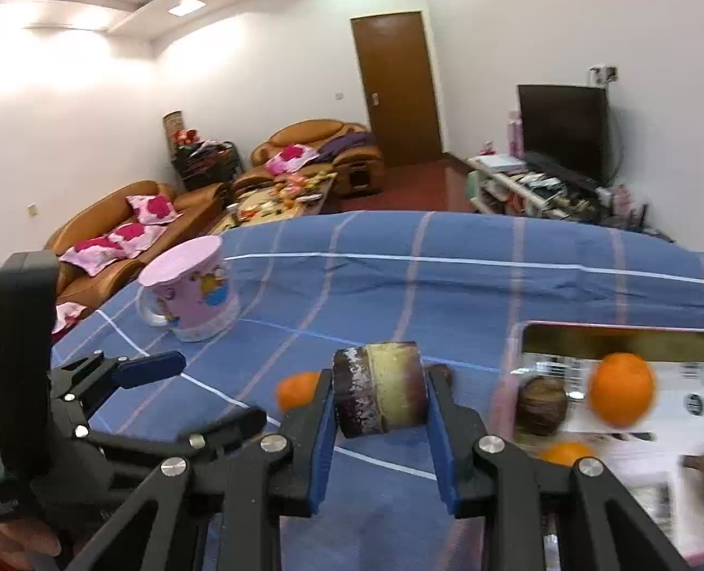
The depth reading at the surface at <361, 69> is 3.58 meters.
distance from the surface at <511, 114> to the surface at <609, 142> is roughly 1.01 meters
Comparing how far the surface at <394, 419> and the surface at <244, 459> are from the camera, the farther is the surface at <394, 419>.
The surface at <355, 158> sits 3.14 meters from the camera.
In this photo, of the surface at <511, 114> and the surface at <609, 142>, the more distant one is the surface at <511, 114>.
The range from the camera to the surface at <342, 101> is 3.79 meters.
